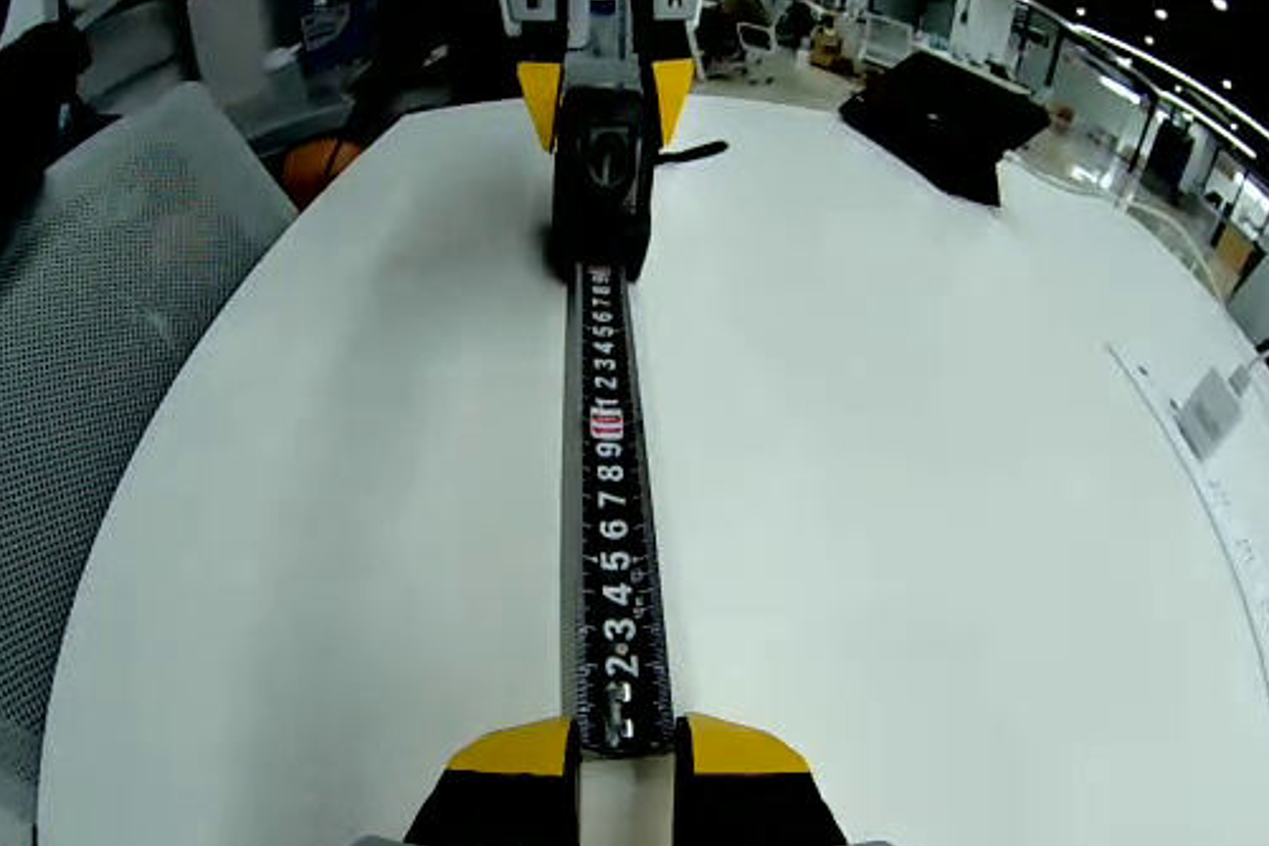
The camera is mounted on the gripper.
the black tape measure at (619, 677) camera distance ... 13 centimeters
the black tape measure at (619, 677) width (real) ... 2 centimeters
